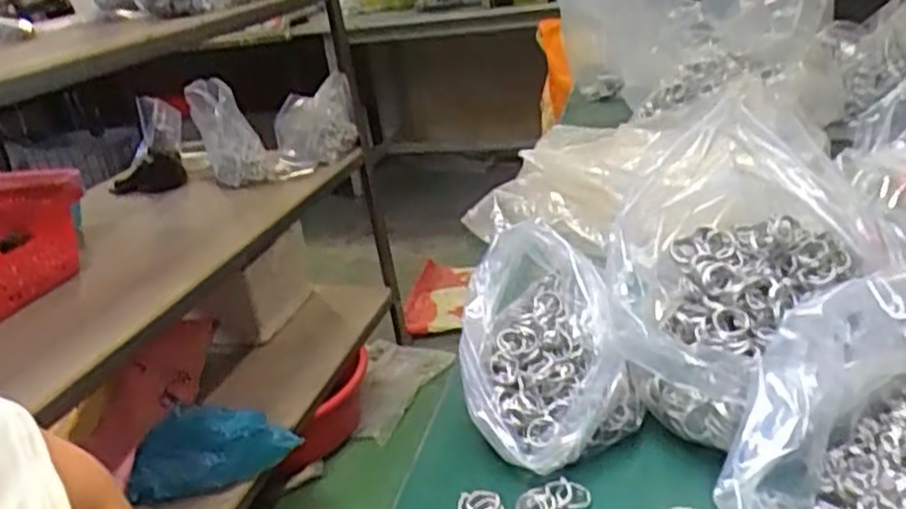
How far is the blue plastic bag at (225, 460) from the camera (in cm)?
129.8
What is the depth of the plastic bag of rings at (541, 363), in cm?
49.9
